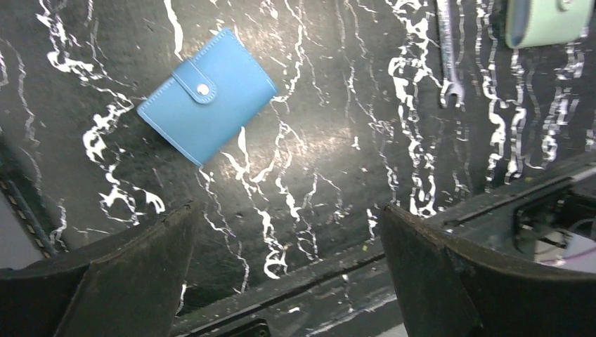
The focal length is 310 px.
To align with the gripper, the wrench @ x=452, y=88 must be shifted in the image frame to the left.
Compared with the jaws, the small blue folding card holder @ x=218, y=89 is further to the left in the image.
